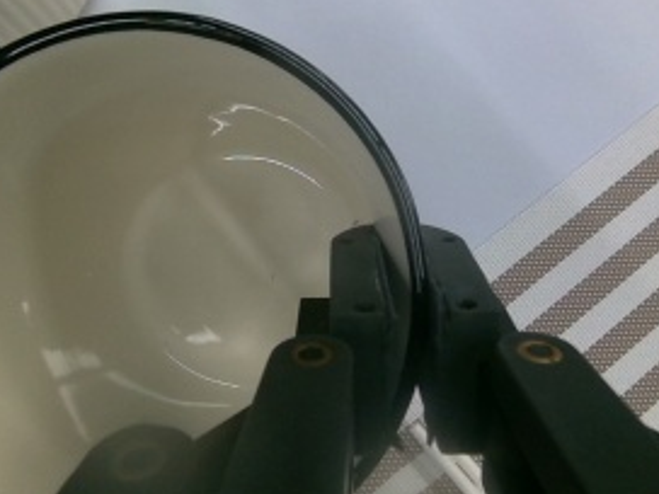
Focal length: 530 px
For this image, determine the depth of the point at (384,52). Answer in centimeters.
22.7 centimeters.
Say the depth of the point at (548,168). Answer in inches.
8.8 inches.
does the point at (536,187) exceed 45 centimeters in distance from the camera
No.
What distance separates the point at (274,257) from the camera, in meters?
0.169 meters.
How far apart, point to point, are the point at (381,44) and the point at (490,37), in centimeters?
4.9 centimeters.
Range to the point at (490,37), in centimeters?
22.9 centimeters.
